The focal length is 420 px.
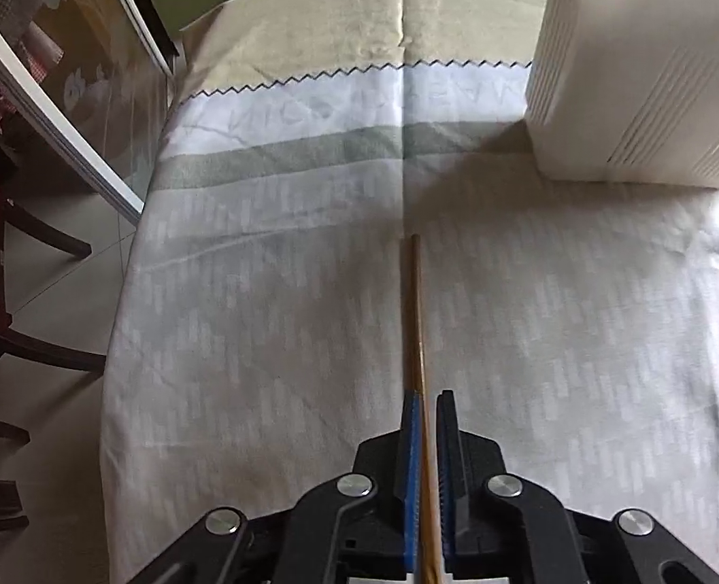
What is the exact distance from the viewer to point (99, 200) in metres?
1.17

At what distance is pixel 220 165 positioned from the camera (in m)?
0.22

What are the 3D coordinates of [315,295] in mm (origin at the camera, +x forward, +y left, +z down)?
(184, 19, 1)

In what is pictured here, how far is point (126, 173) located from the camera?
761mm

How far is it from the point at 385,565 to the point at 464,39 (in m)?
0.28

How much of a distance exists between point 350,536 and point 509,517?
0.03 meters

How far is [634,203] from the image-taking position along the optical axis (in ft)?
0.58

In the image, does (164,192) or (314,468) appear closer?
(314,468)

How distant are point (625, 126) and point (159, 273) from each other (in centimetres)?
22.9

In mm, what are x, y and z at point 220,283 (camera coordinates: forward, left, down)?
(192, 66, -4)

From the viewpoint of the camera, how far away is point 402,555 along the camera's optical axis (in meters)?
0.07

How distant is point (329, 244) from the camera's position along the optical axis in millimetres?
191

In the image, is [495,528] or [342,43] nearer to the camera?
[495,528]

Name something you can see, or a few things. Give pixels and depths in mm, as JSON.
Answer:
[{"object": "tabletop", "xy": [634, 333], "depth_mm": 158}]

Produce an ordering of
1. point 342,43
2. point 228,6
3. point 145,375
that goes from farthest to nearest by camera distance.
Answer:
1. point 228,6
2. point 342,43
3. point 145,375

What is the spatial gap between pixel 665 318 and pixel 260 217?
7.96 inches

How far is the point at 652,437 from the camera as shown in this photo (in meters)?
0.14

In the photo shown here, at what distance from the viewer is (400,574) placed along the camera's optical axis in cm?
6.5
